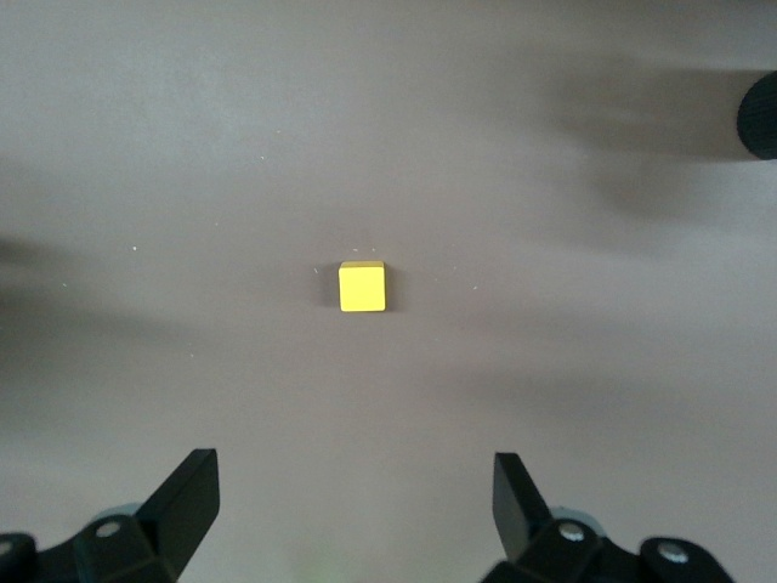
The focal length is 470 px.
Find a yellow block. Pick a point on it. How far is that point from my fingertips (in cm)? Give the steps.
Where the fingertips would meet: at (360, 464), depth ≈ 16.4 cm
Yellow block: at (362, 288), depth ≈ 51.8 cm
Forward = object depth - fingertip depth = 51.8 - 16.4 = 35.4 cm
Right of the fingertips ≈ -2.1 cm
Down from the fingertips ≈ -6.5 cm
Straight-line distance = √(forward² + right² + down²) = √(35.4² + (-2.1)² + (-6.5)²) = 36.1 cm
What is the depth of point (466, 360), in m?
0.589
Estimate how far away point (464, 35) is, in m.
0.507
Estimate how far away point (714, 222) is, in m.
0.550
